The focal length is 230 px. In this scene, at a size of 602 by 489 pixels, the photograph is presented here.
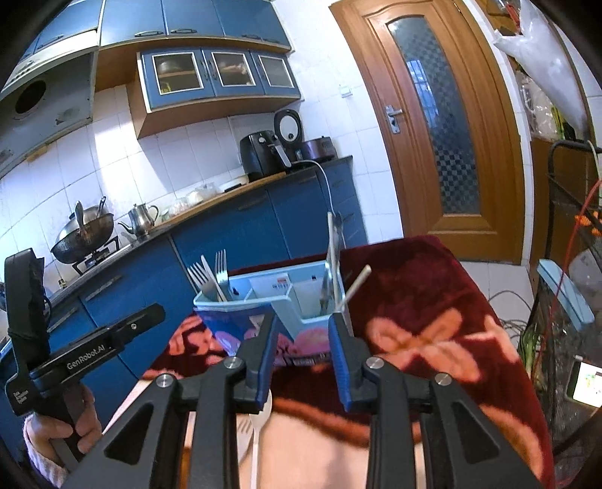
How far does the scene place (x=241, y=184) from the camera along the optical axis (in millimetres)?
1131

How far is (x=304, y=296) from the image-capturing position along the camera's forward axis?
29.6 cm

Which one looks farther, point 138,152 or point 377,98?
point 377,98

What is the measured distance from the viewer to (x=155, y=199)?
102.6cm

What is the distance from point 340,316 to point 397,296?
0.259m

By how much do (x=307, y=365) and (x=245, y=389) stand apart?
223mm

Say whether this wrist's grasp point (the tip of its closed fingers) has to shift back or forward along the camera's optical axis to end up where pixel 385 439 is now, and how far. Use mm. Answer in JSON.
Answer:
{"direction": "back", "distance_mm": 83}

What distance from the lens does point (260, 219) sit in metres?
0.953

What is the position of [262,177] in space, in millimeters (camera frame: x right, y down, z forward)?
(-216, -457, 1192)

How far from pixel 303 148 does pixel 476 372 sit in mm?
1443

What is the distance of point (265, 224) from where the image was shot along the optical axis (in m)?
0.974

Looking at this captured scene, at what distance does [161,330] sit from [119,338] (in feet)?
2.170

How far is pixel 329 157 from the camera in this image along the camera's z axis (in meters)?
1.375

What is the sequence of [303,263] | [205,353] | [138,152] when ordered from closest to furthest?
[205,353]
[303,263]
[138,152]

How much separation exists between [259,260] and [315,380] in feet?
2.476

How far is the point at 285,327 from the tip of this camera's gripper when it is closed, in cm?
11.8

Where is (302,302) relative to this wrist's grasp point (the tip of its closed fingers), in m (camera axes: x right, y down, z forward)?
(0.000, 0.017, 0.170)

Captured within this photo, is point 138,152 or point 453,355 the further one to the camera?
point 138,152

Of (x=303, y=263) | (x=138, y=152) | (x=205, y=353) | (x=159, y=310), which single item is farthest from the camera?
(x=138, y=152)

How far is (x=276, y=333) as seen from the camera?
10.8cm

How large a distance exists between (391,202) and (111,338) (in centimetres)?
157.0

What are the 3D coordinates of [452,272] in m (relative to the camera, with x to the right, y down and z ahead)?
(0.252, 0.019, 0.327)

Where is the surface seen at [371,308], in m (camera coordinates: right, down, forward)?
(0.107, 0.071, 0.335)

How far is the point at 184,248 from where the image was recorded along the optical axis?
0.714m

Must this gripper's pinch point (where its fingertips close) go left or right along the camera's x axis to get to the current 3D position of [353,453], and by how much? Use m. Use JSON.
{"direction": "right", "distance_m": 0.046}

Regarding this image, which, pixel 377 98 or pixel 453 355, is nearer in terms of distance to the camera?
pixel 453 355

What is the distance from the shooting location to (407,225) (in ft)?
4.610
